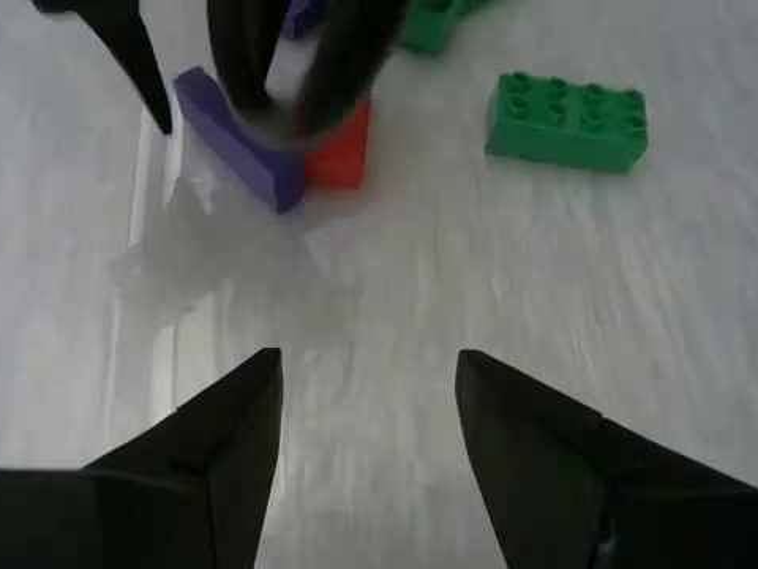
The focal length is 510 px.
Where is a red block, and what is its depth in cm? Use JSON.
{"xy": [333, 163], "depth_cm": 21.7}
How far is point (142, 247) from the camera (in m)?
0.217
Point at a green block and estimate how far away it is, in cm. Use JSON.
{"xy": [569, 125], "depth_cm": 21.8}
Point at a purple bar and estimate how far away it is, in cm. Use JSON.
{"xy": [270, 168], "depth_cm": 20.5}
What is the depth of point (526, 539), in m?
0.076
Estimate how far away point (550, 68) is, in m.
0.263
